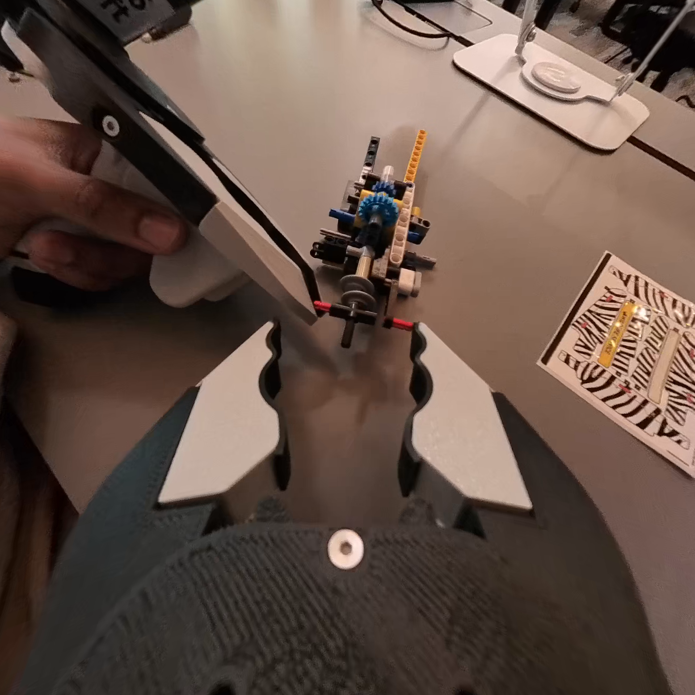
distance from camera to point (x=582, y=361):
199 mm
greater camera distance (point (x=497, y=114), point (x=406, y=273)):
point (x=497, y=114)
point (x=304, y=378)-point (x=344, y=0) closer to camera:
point (x=304, y=378)
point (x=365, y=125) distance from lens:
283 mm
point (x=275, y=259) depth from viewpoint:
129 mm
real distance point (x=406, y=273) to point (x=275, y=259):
70 mm
